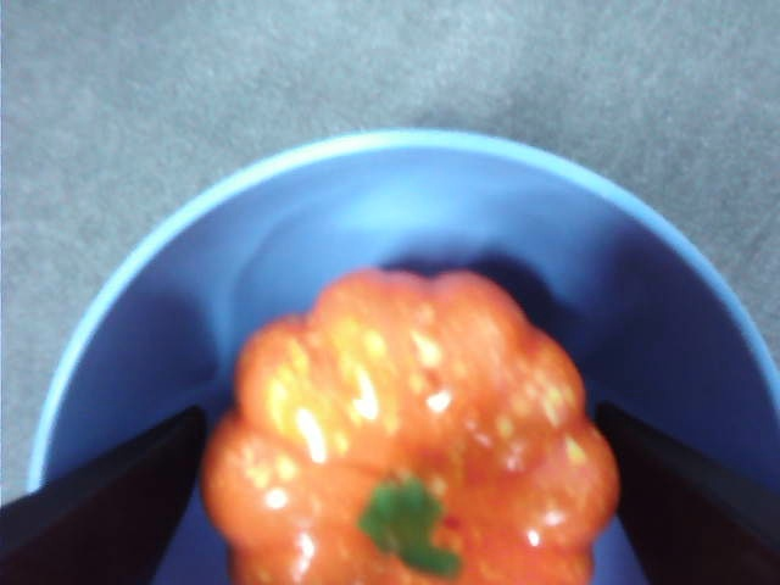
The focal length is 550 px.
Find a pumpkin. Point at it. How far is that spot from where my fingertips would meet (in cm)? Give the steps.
Where the fingertips would meet: at (404, 423), depth ≈ 12.3 cm
Pumpkin: at (408, 427), depth ≈ 9.4 cm
Ahead = object depth - fingertip depth = 9.4 - 12.3 = -2.9 cm
Right of the fingertips ≈ 0.1 cm
Down from the fingertips ≈ -0.6 cm
Straight-line distance = √(ahead² + right² + down²) = √((-2.9)² + 0.1² + (-0.6)²) = 3.0 cm
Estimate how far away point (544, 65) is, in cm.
15.8
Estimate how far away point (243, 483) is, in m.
0.094
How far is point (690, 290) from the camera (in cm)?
10.2
